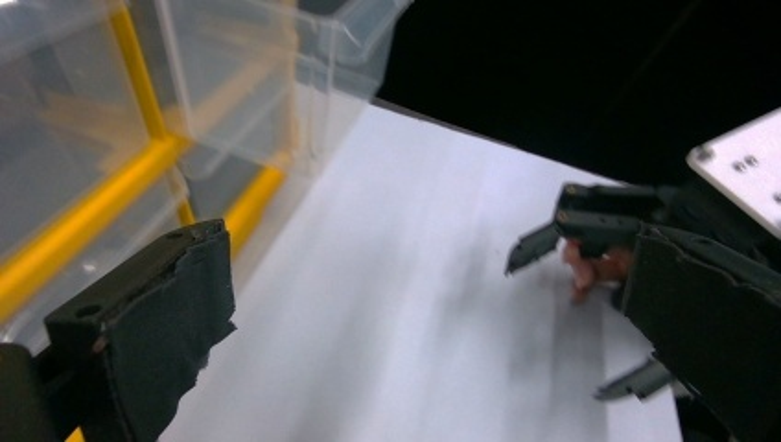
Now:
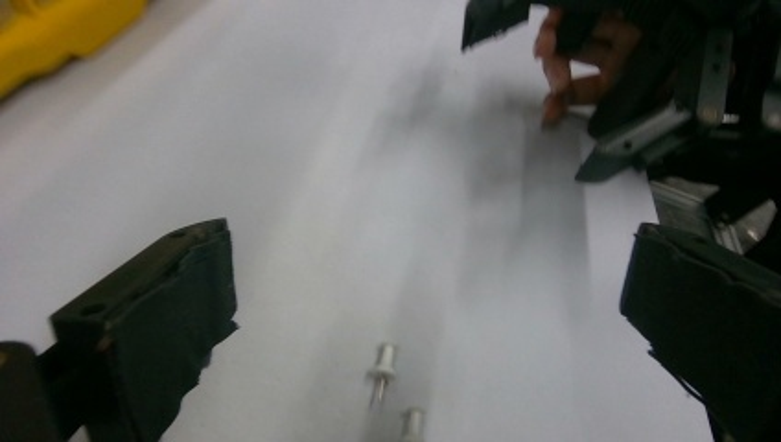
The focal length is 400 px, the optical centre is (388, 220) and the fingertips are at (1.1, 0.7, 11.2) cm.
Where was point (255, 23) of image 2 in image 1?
[340, 216]
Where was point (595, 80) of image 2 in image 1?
[616, 265]
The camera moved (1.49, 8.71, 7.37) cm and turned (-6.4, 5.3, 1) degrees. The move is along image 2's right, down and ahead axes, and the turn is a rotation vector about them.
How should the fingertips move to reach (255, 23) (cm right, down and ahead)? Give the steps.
Match in image 1: (340, 216)
Lens distortion: small
Corrected for the turn = (340, 216) rotated by (6.4, -5.3, -1) degrees = (301, 172)
Parallax in y = 172 - 23 = 149 px
Pixels from centre = 172 - 220 = -48 px
Depth = (focal length · move down - pixels from centre · move ahead) / parallax = (400 · 8.71 - (-48) · 7.37) / 149 = (3484 - (-353.76)) / 149 = 3837.76 / 149 = 25.8 cm
Right of the camera ≈ -8.7 cm
Down from the camera ≈ -12.8 cm
Offset = (right, down, depth) - fingertips = (-8.7, -12.8, 25.8) - (1.1, 0.7, 11.2) = (-9.8, -13.5, 14.6) cm
Between the fingers? no
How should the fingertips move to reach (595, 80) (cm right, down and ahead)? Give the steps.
Match in image 1: (616, 265)
Lens distortion: small
Corrected for the turn = (616, 265) rotated by (6.4, -5.3, -1) degrees = (569, 216)
Parallax in y = 216 - 80 = 136 px
Pixels from centre = 216 - 220 = -4 px
Depth = (focal length · move down - pixels from centre · move ahead) / parallax = (400 · 8.71 - (-4) · 7.37) / 136 = (3484 - (-29.48)) / 136 = 3513.48 / 136 = 25.8 cm
Right of the camera ≈ 13.5 cm
Down from the camera ≈ -9.1 cm
Offset = (right, down, depth) - fingertips = (13.5, -9.1, 25.8) - (1.1, 0.7, 11.2) = (12.4, -9.8, 14.6) cm
Between the fingers? no
